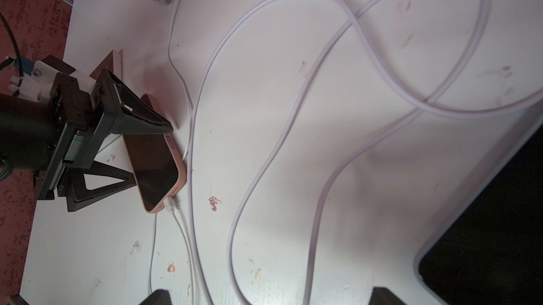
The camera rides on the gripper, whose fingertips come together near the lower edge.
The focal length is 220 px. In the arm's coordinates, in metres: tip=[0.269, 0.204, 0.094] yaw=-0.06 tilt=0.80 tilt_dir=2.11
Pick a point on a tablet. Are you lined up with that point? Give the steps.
Tablet: at (512, 240)
Spot straight below the gripper: (324, 267)
Gap right in the picture ≈ 0.103 m
Gap up in the picture ≈ 0.025 m
Picture right, in the arm's axes = (cos(yaw), sin(yaw)) = (cos(-0.06), sin(-0.06)) = (0.998, -0.060)
Picture up, in the arm's axes = (-sin(yaw), cos(yaw)) = (0.060, 0.998)
Move = gap right × picture right + gap up × picture up = 0.103 × (0.998, -0.060) + 0.025 × (0.060, 0.998) = (0.104, 0.019) m
New position = tip + move = (0.269, 0.204) + (0.104, 0.019) = (0.373, 0.223) m
Length of the move = √(0.104² + 0.019²) = 0.106 m
Lined up (within 0.02 m)? 0.106 ≥ 0.02, so no
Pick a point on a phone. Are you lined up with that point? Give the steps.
Phone: at (155, 167)
Spot straight below the gripper: (324, 267)
Gap right in the picture ≈ -0.209 m
Gap up in the picture ≈ 0.096 m
Picture right, in the arm's axes = (cos(yaw), sin(yaw)) = (cos(-0.06), sin(-0.06)) = (0.998, -0.060)
Picture up, in the arm's axes = (-sin(yaw), cos(yaw)) = (0.060, 0.998)
Move = gap right × picture right + gap up × picture up = -0.209 × (0.998, -0.060) + 0.096 × (0.060, 0.998) = (-0.203, 0.108) m
New position = tip + move = (0.269, 0.204) + (-0.203, 0.108) = (0.066, 0.312) m
Length of the move = √((-0.203)² + 0.108²) = 0.230 m
Lined up (within 0.02 m)? 0.230 ≥ 0.02, so no
